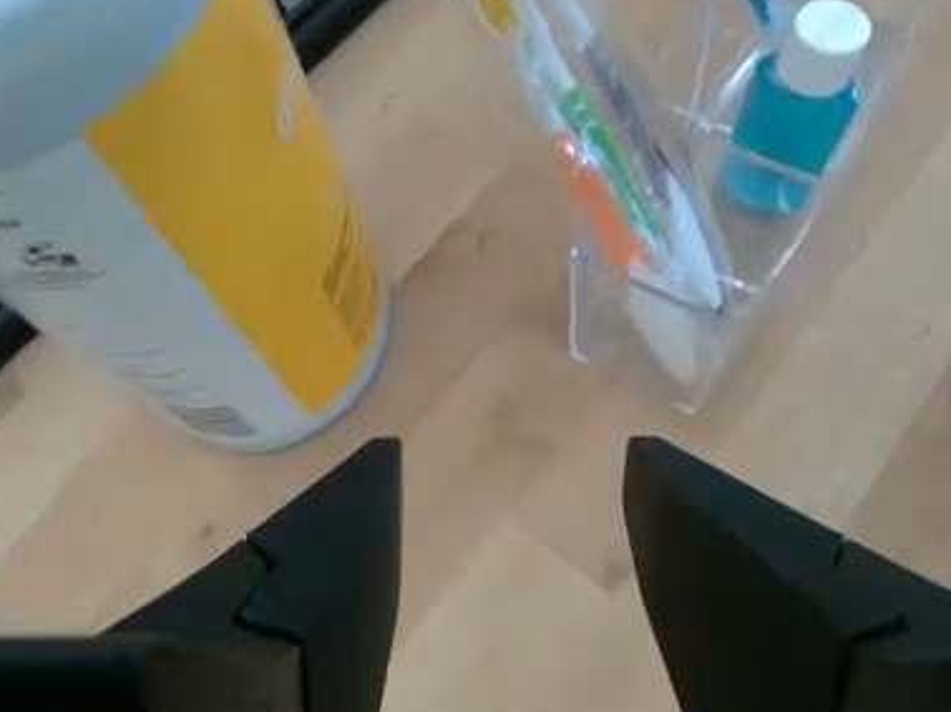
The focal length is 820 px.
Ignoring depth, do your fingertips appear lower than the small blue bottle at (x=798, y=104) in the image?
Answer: Yes.
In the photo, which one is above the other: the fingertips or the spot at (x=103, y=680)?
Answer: The fingertips appear above the spot at (x=103, y=680) in the photo.
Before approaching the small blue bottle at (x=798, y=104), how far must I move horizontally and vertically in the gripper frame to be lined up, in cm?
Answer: Shift 10.8 cm right and 3.2 cm up.
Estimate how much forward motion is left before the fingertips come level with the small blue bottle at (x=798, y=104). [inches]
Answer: Estimated 6.9 in.
